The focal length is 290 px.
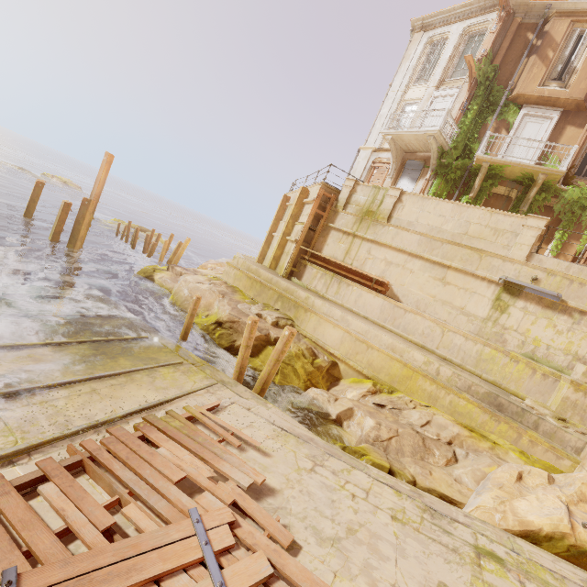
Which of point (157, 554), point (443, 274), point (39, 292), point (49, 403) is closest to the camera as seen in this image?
point (157, 554)

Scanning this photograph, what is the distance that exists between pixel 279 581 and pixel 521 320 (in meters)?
10.3

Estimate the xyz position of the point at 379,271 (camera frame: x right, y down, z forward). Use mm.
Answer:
(3725, -976, 12750)

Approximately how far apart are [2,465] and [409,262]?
12.4 m

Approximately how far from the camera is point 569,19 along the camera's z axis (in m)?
14.0

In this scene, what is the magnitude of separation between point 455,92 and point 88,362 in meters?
21.3

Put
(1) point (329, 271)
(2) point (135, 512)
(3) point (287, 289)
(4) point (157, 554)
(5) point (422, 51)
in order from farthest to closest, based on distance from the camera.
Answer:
(5) point (422, 51) > (1) point (329, 271) > (3) point (287, 289) > (2) point (135, 512) > (4) point (157, 554)

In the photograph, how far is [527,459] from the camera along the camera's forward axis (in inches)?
292

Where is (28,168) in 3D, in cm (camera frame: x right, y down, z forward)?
(-4792, -2267, 5316)

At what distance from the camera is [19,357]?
6105mm

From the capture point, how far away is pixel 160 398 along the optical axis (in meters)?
6.43

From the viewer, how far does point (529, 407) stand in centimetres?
838

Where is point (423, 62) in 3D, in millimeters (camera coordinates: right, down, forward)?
(8298, -14749, 18766)

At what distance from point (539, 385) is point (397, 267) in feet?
19.8

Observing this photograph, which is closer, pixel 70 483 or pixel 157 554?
pixel 157 554

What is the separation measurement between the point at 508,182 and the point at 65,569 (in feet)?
63.7

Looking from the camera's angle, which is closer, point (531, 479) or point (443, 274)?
point (531, 479)

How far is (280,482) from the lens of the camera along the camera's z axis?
494cm

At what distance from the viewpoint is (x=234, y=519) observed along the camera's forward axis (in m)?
3.70

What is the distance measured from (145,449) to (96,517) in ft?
4.19

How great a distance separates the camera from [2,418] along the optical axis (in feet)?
14.9

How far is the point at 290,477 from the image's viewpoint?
514 centimetres

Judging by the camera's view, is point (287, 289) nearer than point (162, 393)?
No
